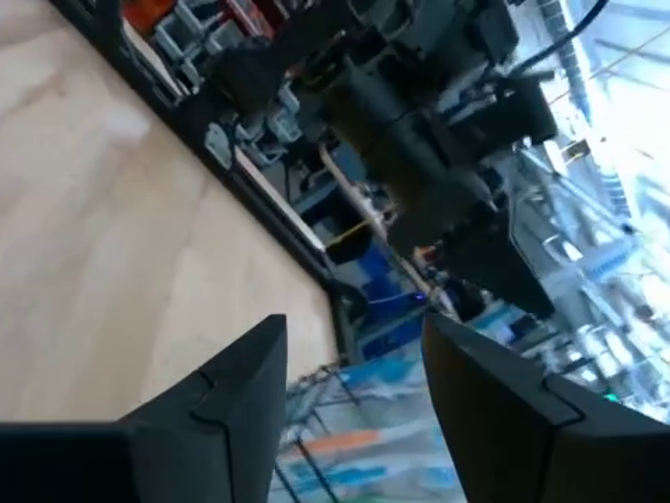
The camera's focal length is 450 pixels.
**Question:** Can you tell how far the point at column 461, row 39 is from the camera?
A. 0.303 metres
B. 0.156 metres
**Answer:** A. 0.303 metres

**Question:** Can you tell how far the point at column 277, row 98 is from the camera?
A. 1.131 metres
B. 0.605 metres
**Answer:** B. 0.605 metres

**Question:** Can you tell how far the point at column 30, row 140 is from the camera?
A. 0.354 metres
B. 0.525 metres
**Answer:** A. 0.354 metres

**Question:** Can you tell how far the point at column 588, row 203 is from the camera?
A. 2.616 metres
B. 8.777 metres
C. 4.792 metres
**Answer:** C. 4.792 metres

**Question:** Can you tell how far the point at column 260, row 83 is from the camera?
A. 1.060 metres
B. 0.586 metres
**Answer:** B. 0.586 metres

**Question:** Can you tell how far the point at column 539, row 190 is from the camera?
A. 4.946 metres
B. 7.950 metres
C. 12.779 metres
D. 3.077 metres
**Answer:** A. 4.946 metres

